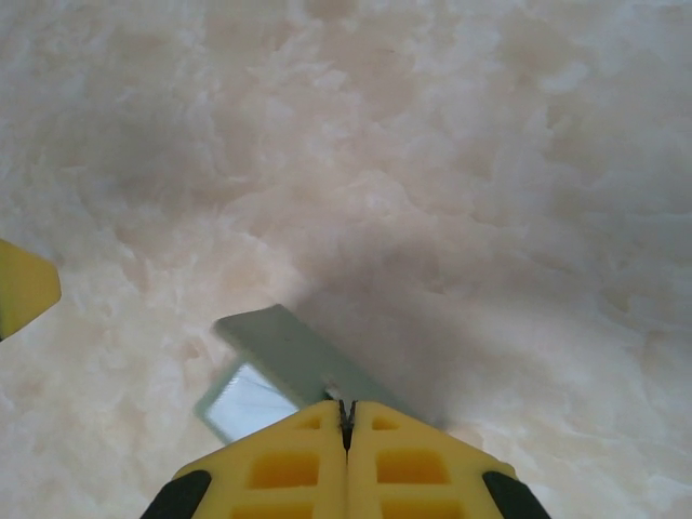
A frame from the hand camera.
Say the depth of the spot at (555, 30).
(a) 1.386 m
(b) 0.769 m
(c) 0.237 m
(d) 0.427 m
c
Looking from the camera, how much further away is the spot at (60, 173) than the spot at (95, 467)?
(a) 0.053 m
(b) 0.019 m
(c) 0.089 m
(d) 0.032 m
a
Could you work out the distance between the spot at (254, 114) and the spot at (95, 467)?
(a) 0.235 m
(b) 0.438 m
a
